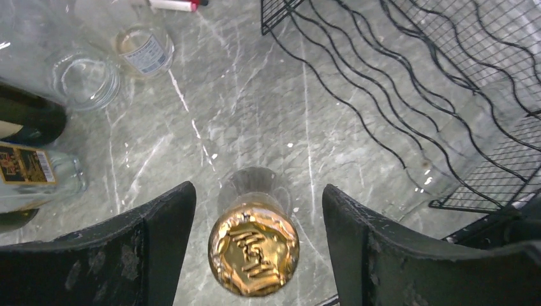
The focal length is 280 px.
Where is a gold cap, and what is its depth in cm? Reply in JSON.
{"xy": [254, 237], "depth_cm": 8.2}
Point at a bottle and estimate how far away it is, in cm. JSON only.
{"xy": [32, 116], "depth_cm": 33.7}
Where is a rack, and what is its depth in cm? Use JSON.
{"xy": [478, 36], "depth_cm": 44.2}
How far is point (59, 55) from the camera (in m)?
0.292
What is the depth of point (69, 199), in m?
0.387
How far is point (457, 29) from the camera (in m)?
0.441
